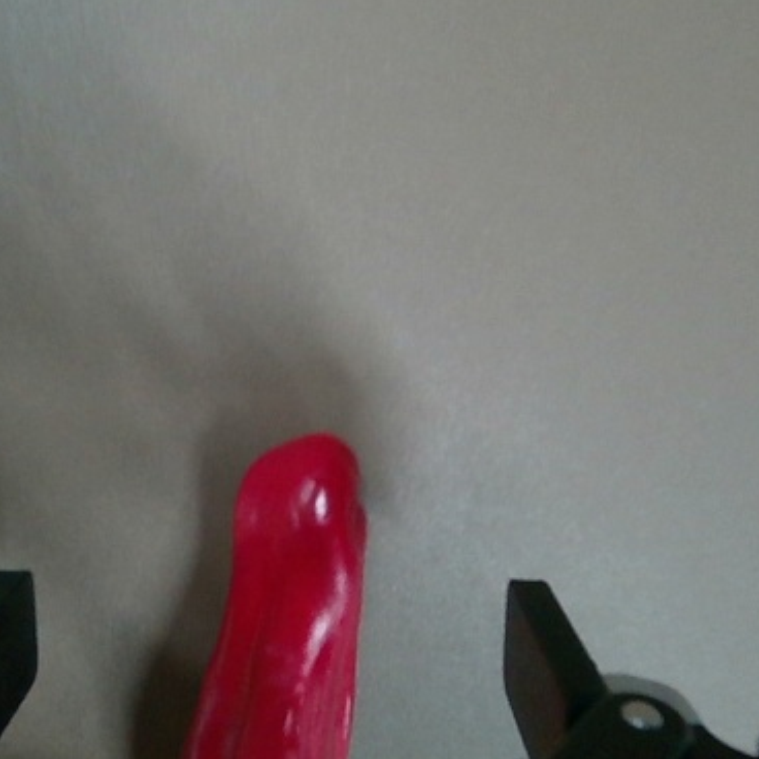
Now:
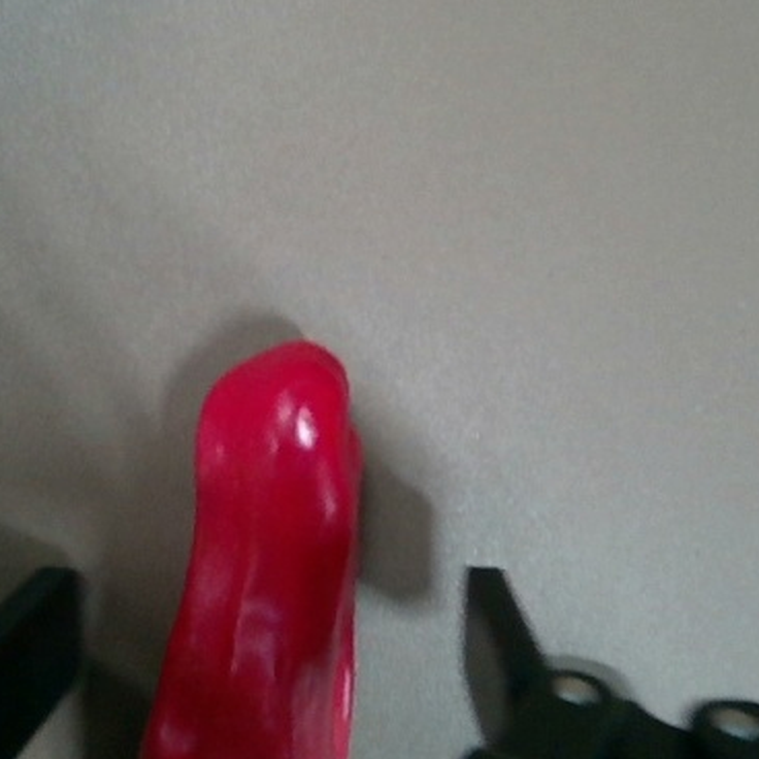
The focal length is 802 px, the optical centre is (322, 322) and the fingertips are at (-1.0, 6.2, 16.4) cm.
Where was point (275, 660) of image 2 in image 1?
[288, 692]
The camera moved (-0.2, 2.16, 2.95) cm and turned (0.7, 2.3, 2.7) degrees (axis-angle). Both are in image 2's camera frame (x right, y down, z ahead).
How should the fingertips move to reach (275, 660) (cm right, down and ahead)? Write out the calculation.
Same point in image 1: (288, 692)
Lens distortion: small
With the camera's turn undone = (288, 692) rotated by (-0.7, -2.3, -2.7) degrees = (273, 707)
Disparity in y = 707 - 660 = 47 px
Pixels from centre = 707 - 322 = 385 px
Depth = (focal length · move down - pixels from centre · move ahead) / disparity = (802 · 2.16 - 385 · 2.95) / 47 = (1732.32 - 1135.75) / 47 = 596.57 / 47 = 12.7 cm
Right of the camera = (x - centre x) · depth / focal length = (275 - 322) · 12.7 / 802 = -0.7 cm
Down from the camera = (y - centre y) · depth / focal length = (660 - 322) · 12.7 / 802 = 5.4 cm
Offset = (right, down, depth) - fingertips = (-0.7, 5.4, 12.7) - (-1.0, 6.2, 16.4) = (0.3, -0.8, -3.7) cm
Between the fingers? maybe
